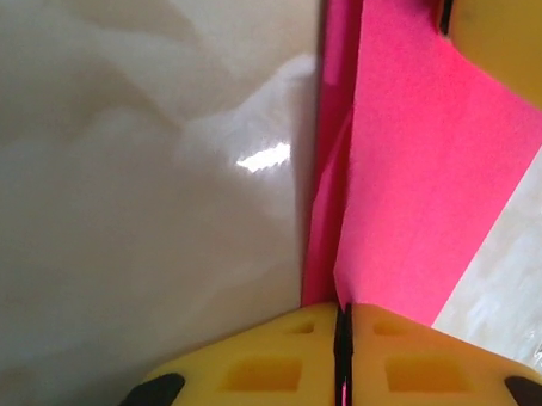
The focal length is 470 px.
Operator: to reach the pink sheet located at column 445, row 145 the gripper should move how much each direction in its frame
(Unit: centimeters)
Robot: 2.0 to the right, then 3.2 up, then 1.7 forward
